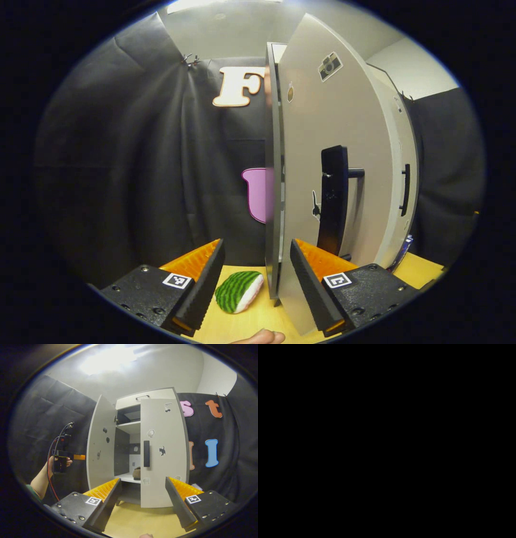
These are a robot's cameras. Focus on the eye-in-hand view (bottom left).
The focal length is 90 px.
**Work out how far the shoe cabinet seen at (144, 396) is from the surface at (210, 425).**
Roughly 637 mm.

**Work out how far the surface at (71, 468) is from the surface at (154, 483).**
Roughly 701 mm.

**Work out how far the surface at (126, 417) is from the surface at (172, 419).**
Roughly 441 mm.

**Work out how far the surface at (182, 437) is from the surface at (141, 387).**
Roughly 1700 mm.

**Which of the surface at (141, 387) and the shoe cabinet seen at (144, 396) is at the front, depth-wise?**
The shoe cabinet seen at (144, 396).

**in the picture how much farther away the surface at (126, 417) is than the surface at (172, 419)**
Roughly 348 mm.

